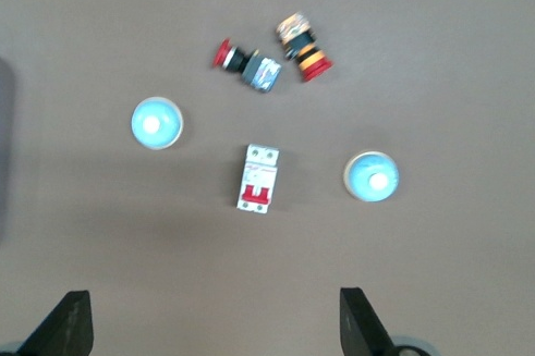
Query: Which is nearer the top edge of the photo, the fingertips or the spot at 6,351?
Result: The fingertips.
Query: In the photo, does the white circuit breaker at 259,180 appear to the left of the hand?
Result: No.
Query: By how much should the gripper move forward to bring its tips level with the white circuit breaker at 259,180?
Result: 31.6cm.
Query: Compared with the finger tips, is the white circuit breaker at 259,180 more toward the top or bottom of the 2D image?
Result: Top.
